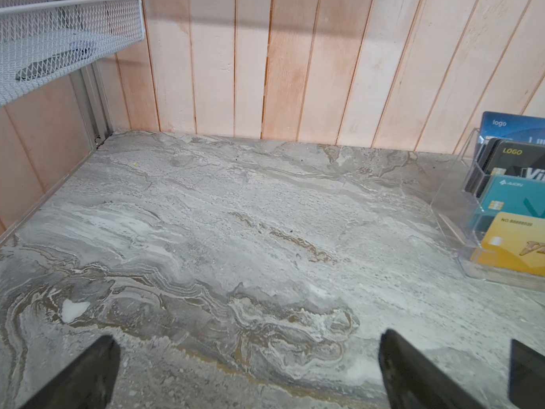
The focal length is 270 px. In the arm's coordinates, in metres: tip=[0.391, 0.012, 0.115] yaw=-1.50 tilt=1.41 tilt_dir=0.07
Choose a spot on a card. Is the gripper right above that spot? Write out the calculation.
Card: pixel (540, 247)
Spot straight below the gripper: below the image
Error right in the image ≈ 0.275 m
Error up in the image ≈ 0.123 m
Image right, in the arm's axes = (cos(yaw), sin(yaw)) = (cos(-1.50), sin(-1.50)) = (0.071, -0.997)
Image up, in the arm's axes = (-sin(yaw), cos(yaw)) = (0.997, 0.071)
Move = error right · image right + error up · image up = 0.275 · (0.071, -0.997) + 0.123 · (0.997, 0.071) = (0.142, -0.265) m
Target = tip + move = (0.391, 0.012) + (0.142, -0.265) = (0.533, -0.253) m
Distance to move = √(0.142² + (-0.265)²) = 0.301 m
Lined up (within 0.02 m)? 0.301 ≥ 0.02, so no
